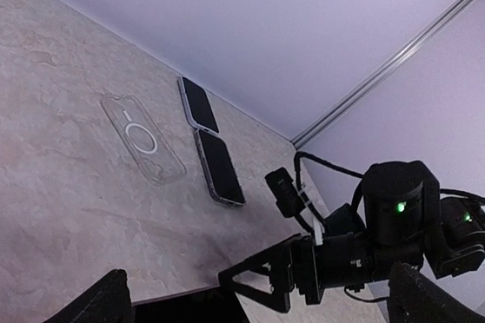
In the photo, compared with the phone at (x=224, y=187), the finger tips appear lower.
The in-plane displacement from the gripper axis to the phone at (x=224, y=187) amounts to 49 mm left and 199 mm down.
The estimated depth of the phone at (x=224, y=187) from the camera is 482 mm.
